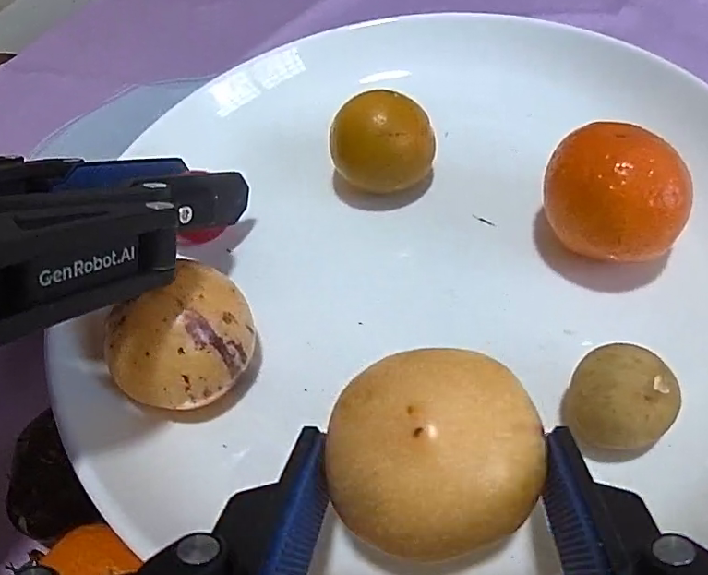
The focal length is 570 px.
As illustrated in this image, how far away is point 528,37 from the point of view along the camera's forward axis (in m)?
0.23

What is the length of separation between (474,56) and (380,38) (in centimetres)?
4.4

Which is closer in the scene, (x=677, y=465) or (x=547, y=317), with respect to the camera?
(x=677, y=465)

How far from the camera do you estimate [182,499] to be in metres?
0.14

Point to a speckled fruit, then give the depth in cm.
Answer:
(180, 332), 14.3 cm

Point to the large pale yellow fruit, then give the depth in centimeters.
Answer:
(434, 466), 10.1 centimeters

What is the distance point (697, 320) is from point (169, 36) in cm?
39.6

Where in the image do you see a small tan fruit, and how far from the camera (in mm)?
(620, 395), 123 mm

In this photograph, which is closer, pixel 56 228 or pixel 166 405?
pixel 56 228

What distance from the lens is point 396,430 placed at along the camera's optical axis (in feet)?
0.34

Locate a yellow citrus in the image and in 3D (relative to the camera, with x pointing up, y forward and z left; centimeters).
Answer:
[383, 141], at (5.0, 18.9, -0.9)

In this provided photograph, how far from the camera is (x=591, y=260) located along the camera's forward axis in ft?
0.57

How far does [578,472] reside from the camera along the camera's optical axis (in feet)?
0.31

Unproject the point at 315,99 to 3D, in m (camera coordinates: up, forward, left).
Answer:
(0.084, 0.245, 0.019)

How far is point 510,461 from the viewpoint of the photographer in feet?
0.33

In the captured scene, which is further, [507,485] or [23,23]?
[23,23]

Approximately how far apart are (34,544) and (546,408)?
16.9 cm

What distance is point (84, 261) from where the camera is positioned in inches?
4.03

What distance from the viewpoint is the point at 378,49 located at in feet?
0.81

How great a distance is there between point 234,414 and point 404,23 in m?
0.19

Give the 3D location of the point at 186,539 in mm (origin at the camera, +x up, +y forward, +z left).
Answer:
(-39, 80, 27)
